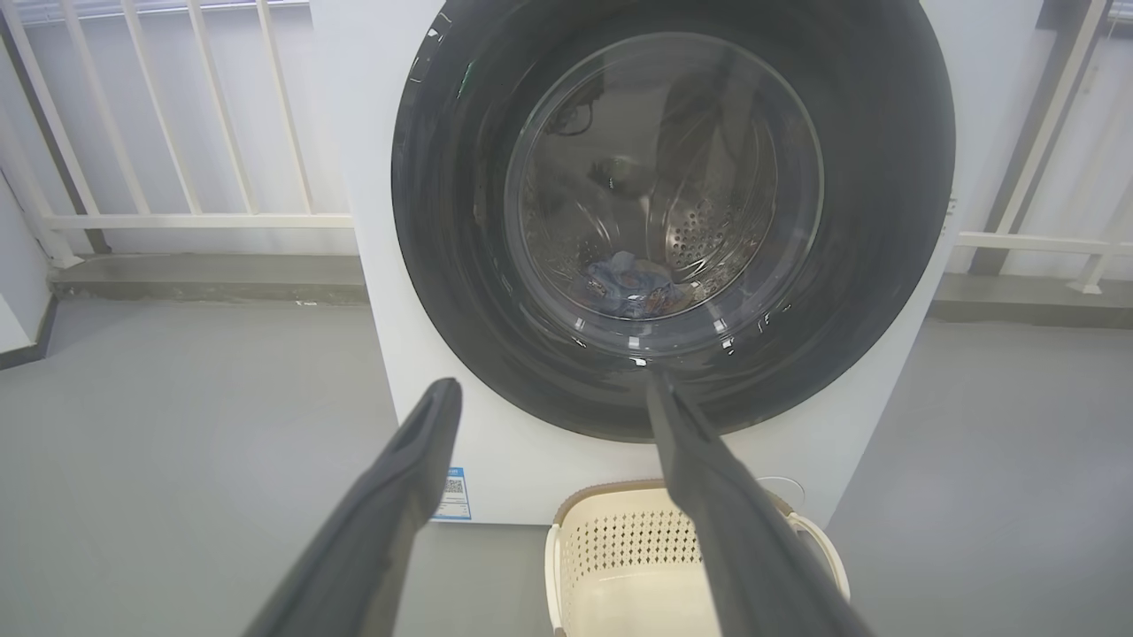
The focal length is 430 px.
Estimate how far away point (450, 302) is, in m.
0.453
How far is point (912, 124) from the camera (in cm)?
34.2
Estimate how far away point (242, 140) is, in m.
1.132
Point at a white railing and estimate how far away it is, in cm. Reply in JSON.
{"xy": [304, 215], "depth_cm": 122.1}
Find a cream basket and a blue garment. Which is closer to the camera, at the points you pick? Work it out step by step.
Cream basket: pixel (623, 569), depth ~ 59.1 cm
Blue garment: pixel (623, 290), depth ~ 50.1 cm
Compare the depths: 50.1 < 59.1
Answer: blue garment
